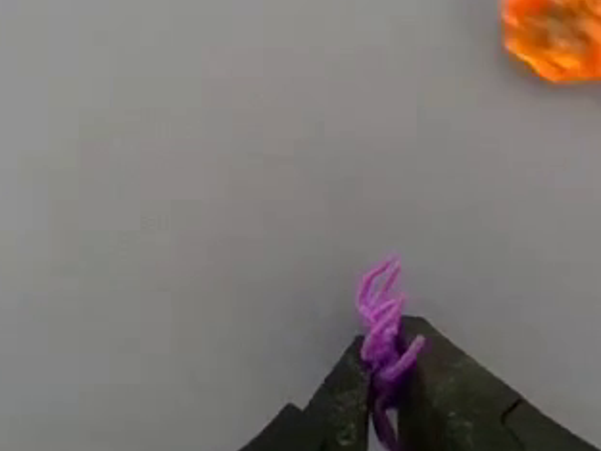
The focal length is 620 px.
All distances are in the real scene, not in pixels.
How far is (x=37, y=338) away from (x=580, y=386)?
9.6cm

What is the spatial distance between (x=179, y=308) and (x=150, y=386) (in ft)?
0.048

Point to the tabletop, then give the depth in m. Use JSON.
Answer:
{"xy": [62, 179], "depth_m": 0.111}

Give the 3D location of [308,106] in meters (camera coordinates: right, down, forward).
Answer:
(0.001, -0.021, 0.113)

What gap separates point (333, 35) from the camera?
0.376 feet

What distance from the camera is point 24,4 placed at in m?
0.114

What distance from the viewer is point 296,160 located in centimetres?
11.2

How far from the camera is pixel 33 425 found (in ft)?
0.350

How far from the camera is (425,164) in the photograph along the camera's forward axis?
0.112 metres

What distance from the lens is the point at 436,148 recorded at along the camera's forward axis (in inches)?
4.44

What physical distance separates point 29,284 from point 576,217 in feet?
0.323

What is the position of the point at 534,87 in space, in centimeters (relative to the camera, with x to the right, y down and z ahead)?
(4.3, -2.5, 11.4)

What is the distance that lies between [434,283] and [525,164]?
2.7 centimetres

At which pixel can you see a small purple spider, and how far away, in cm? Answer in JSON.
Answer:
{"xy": [383, 331], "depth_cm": 9.9}

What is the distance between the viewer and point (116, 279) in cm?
11.0

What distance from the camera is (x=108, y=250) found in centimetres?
11.0
